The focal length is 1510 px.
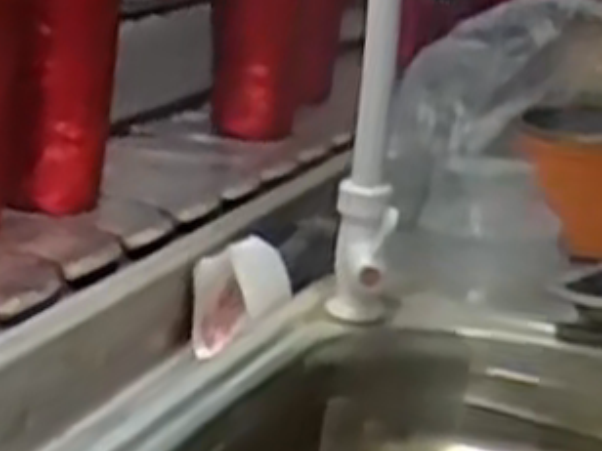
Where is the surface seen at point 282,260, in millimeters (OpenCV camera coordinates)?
(-13, 24, 1033)

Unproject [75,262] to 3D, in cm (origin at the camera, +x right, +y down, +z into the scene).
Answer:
(-15.0, 2.5, 100.2)

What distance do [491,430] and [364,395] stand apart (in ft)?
0.30

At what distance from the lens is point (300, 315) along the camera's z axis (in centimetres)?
102.1

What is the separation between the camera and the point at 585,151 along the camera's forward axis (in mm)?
1071

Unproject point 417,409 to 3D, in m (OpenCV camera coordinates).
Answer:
(0.078, 0.122, 1.011)

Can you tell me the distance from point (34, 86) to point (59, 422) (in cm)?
26.2

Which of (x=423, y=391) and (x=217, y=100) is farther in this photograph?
(x=217, y=100)

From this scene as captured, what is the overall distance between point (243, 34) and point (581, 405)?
47.8 cm

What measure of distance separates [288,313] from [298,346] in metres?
0.06

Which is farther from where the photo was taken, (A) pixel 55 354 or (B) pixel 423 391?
(B) pixel 423 391

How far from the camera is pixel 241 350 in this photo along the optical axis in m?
1.00

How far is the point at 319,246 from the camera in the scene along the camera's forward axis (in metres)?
1.07

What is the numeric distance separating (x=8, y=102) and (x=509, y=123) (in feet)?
1.29

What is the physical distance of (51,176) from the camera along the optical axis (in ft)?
3.54

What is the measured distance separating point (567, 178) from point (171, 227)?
0.939 feet

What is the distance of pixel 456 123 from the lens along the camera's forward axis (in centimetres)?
114.1

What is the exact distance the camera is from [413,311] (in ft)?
3.25

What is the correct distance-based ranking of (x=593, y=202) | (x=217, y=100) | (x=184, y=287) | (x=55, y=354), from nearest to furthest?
(x=55, y=354), (x=184, y=287), (x=593, y=202), (x=217, y=100)

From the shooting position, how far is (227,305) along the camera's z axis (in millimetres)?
1000

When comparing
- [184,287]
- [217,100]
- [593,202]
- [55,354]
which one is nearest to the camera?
[55,354]

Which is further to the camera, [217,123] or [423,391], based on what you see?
[217,123]

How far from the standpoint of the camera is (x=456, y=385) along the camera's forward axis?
3.287ft
